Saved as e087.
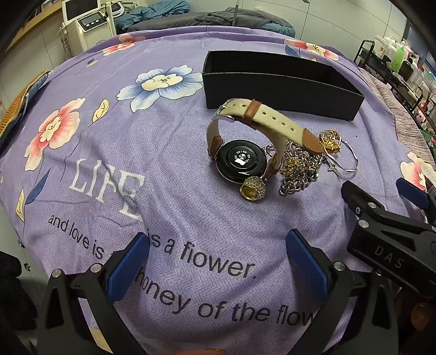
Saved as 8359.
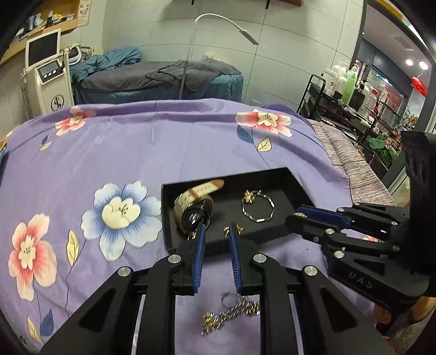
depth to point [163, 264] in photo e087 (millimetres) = 92
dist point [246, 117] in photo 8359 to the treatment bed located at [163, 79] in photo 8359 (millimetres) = 594
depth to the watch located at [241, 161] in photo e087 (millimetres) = 121
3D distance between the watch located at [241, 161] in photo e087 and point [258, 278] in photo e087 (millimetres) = 81
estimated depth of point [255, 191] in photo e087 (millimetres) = 109
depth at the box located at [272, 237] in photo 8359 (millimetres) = 201
